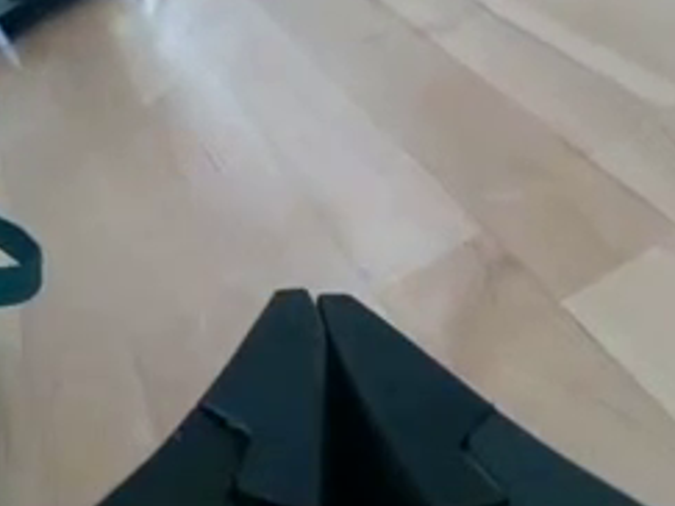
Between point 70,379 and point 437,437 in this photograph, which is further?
point 70,379

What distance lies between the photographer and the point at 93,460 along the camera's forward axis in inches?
12.70

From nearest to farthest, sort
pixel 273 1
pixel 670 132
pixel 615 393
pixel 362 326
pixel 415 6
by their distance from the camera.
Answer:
pixel 362 326, pixel 615 393, pixel 670 132, pixel 415 6, pixel 273 1

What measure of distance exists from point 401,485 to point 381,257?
272 millimetres

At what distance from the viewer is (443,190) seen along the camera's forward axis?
357mm

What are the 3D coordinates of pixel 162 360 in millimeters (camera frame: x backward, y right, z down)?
(-348, -68, 41)

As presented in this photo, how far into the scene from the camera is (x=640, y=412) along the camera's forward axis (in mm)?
260

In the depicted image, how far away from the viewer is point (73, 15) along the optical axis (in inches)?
26.22

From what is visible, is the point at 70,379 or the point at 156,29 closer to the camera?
the point at 70,379

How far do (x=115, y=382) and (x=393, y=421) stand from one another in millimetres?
291

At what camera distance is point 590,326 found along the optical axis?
0.940 ft

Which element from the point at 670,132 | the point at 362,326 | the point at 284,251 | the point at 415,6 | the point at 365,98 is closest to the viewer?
the point at 362,326

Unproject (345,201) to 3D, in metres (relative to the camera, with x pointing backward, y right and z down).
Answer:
(-0.375, 0.003, -0.022)

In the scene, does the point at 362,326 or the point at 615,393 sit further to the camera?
the point at 615,393

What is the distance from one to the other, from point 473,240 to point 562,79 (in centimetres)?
9.3

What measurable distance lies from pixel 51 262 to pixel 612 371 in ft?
0.883

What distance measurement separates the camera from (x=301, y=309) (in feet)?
0.328

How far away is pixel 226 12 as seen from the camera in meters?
0.558

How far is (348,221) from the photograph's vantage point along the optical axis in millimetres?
365

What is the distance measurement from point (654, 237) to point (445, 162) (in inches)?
3.68

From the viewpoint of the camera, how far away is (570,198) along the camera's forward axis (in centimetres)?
32.8

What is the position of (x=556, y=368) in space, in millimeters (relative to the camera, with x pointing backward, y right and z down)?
(-280, 64, 34)

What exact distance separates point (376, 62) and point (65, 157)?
0.188 metres
